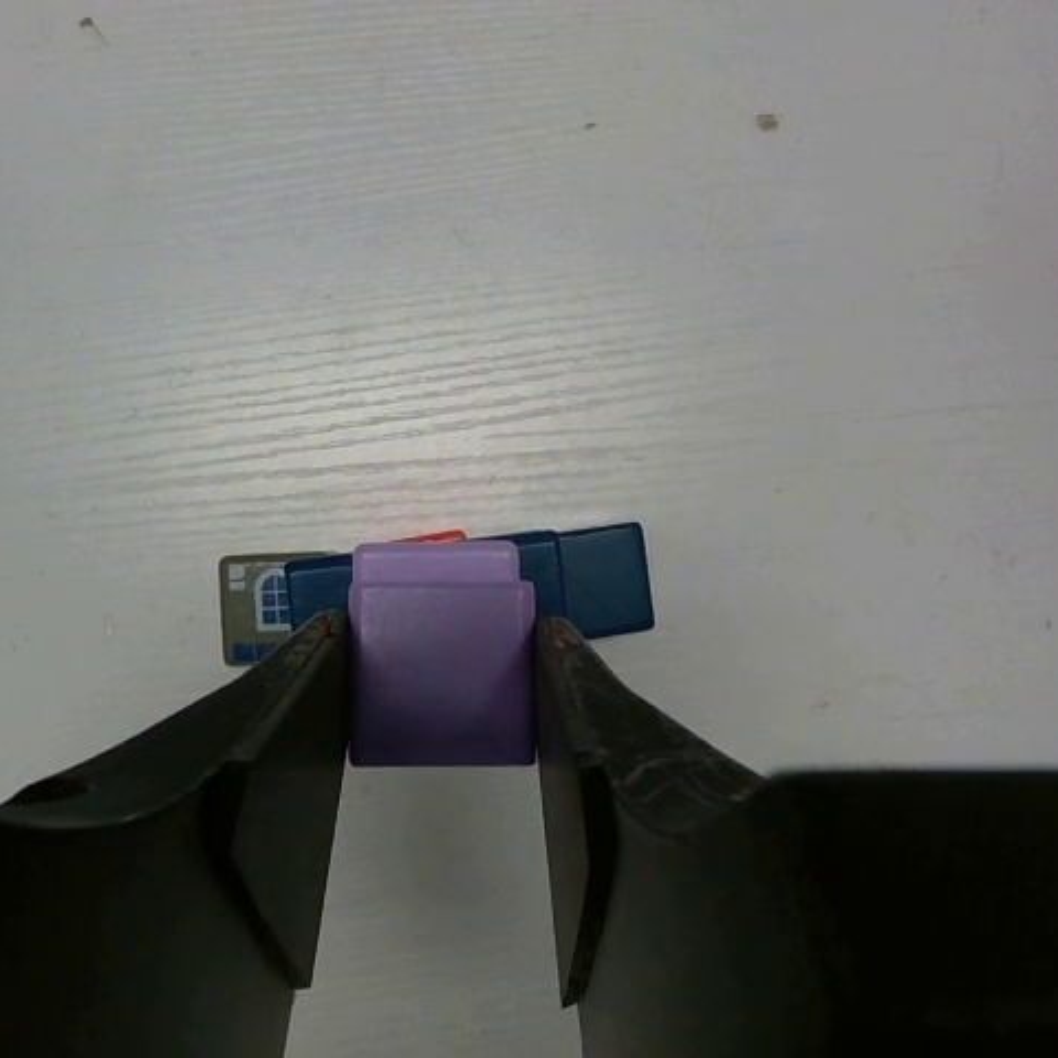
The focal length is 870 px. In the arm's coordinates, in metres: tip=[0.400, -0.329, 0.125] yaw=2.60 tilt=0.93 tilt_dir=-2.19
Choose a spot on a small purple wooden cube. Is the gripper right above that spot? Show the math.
Small purple wooden cube: at (441, 688)
Where the gripper would land: (441, 634)
Error right in the image ≈ -0.001 m
Error up in the image ≈ -0.009 m
Image right, in the arm's axes = (cos(yaw), sin(yaw)) = (cos(2.60), sin(2.60)) = (-0.857, 0.516)
Image up, in the arm's axes = (-sin(yaw), cos(yaw)) = (-0.516, -0.857)
Move = error right · image right + error up · image up = -0.001 · (-0.857, 0.516) + (-0.009) · (-0.516, -0.857) = (0.006, 0.007) m
New position = tip + move = (0.400, -0.329) + (0.006, 0.007) = (0.406, -0.322) m
Distance to move = √(0.006² + 0.007²) = 0.009 m
Lined up (within 0.02 m)? 0.009 < 0.02, so yes
